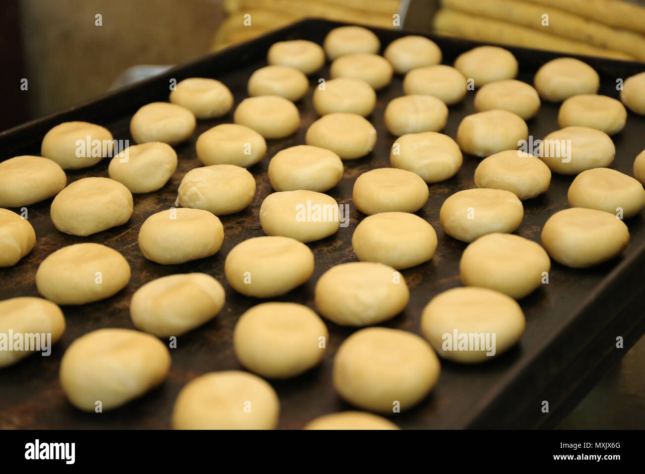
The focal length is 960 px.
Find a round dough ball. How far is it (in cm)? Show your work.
Pixel: (113, 368)
Endpoints: (61, 381), (168, 353)
Apparent size = √((168 − 61)² + (381 − 353)²) = 111 px
Physical size ≈ 6.0 cm
Distance from the camera = focal length × physical size ÷ apparent size = 960 × 6.0 ÷ 111 = 51.9 cm
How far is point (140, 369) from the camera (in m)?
0.517
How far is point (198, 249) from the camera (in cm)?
63.2
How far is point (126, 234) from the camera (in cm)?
67.5
